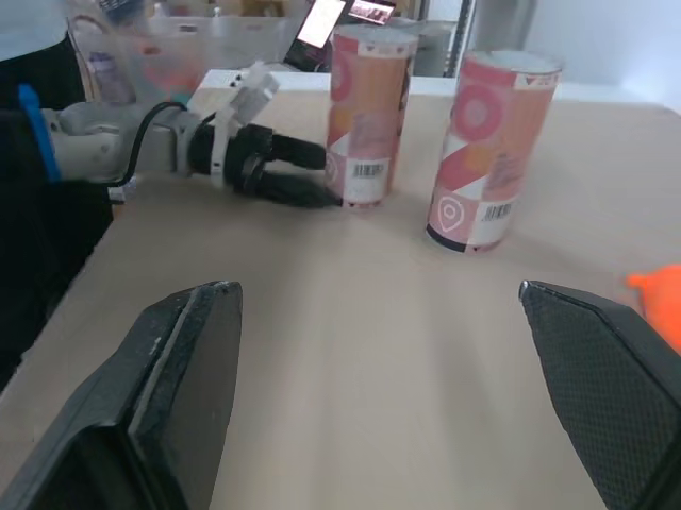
Input: Could you estimate how much farther pixel (x=317, y=451) is from the camera than pixel (x=634, y=402) in cm?
Output: 15.0
